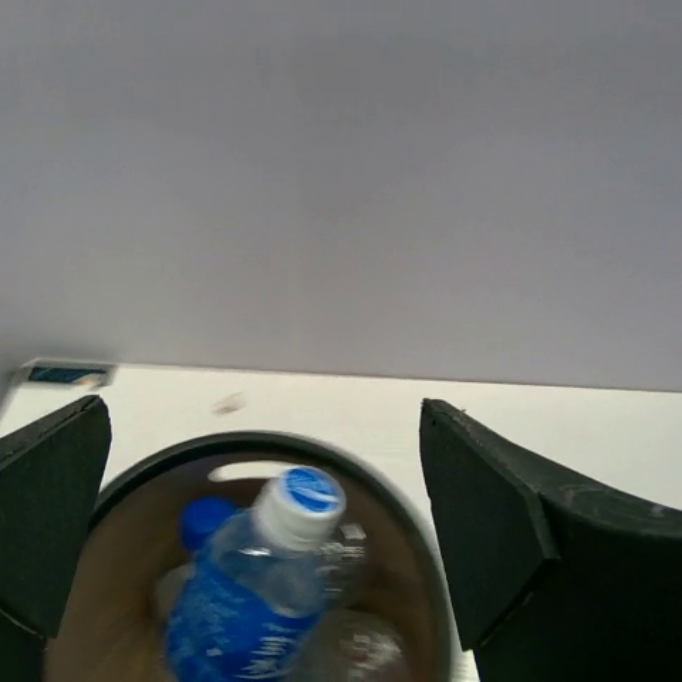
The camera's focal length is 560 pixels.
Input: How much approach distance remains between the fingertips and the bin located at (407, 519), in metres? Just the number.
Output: 0.03
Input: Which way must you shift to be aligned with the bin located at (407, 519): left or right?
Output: right
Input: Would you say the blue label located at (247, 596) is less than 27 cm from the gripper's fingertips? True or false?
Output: True.
